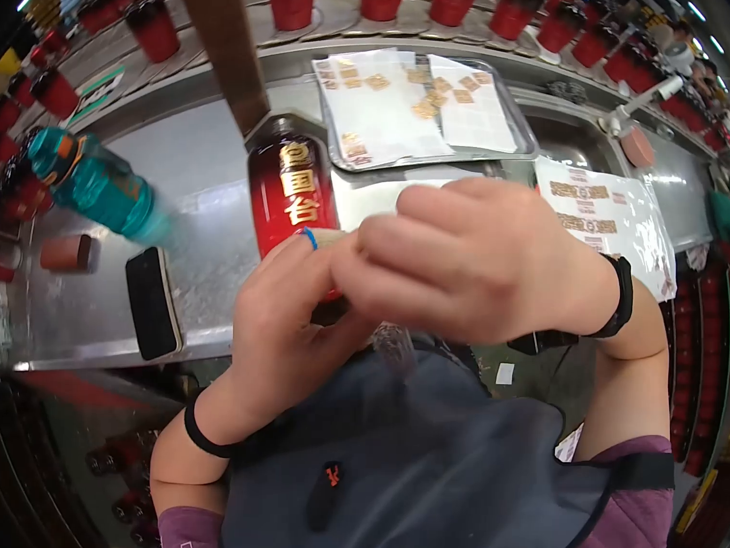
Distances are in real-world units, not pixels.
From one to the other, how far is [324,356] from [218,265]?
0.865ft

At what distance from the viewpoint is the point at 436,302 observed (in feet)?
0.36

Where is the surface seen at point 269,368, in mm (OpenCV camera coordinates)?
(-54, 53, 155)

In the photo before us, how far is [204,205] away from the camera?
373 mm

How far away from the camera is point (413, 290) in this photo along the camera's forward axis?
10.9cm

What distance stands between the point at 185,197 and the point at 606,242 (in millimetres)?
719

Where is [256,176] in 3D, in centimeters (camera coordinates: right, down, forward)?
(-10.4, -9.3, 26.0)

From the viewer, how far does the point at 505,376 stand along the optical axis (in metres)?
1.03

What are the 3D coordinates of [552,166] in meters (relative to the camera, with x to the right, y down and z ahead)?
(0.324, -0.191, 0.420)

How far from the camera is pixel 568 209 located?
0.42 meters

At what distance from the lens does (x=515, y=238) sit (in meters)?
0.10

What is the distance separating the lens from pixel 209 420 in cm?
19.1

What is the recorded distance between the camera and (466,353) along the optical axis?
471mm

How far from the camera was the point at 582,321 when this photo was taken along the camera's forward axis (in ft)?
0.47
